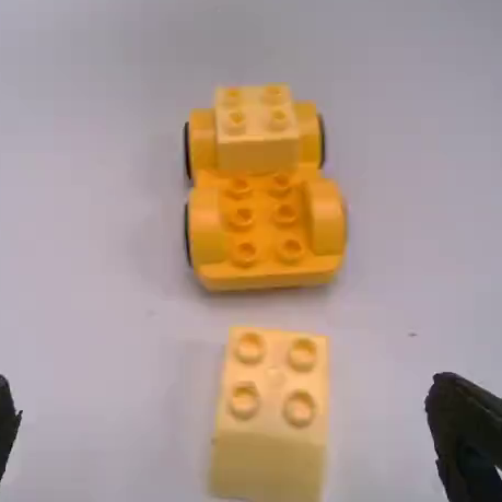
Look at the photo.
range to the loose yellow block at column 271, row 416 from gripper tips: 3.5 cm.
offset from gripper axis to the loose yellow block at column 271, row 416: Right by 1.4 cm, down by 2.6 cm.
